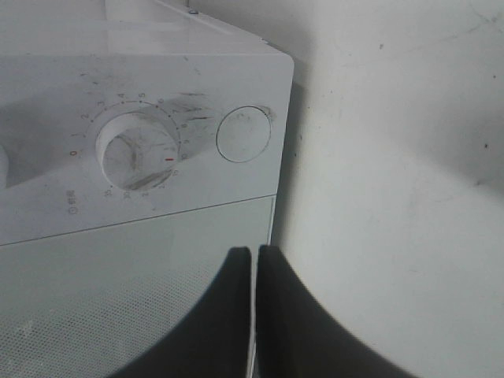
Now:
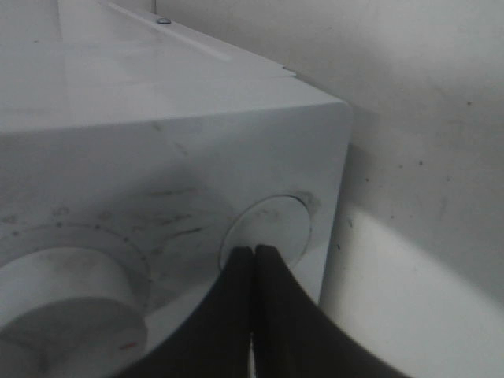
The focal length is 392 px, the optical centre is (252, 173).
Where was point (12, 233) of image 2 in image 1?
[121, 102]
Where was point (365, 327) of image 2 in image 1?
[308, 201]
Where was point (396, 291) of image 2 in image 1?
[321, 172]
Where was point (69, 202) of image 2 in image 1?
[145, 91]
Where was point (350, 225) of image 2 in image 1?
[301, 138]
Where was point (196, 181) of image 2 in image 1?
[204, 90]
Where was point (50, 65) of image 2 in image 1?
[130, 32]
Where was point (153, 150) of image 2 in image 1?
[184, 70]
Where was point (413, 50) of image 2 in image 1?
[327, 28]
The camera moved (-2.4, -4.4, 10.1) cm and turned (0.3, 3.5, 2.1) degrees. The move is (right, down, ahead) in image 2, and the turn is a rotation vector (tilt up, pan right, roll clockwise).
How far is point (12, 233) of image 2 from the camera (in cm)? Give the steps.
In image 1: (121, 102)
Lens distortion: small
Corrected for the turn = (121, 102) rotated by (-0.3, -3.5, -2.1) degrees = (91, 108)
Disparity in y = 108 − 233 = -125 px
Pixels from centre = 108 − 173 = -65 px
Depth = (focal length × move down − pixels from centre × move ahead) / disparity = (392 × (-4.4) − (-65) × 10.1) / (-125) = (-1724.8 − (-656.5)) / (-125) = -1068.3 / (-125) = 8.5 cm
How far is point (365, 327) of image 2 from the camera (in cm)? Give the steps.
In image 1: (308, 201)
Lens distortion: small
Corrected for the turn = (308, 201) rotated by (-0.3, -3.5, -2.1) degrees = (285, 201)
Disparity in y = 201 − 327 = -126 px
Pixels from centre = 201 − 173 = 28 px
Depth = (focal length × move down − pixels from centre × move ahead) / disparity = (392 × (-4.4) − 28 × 10.1) / (-126) = (-1724.8 − 282.8) / (-126) = -2007.6 / (-126) = 15.9 cm
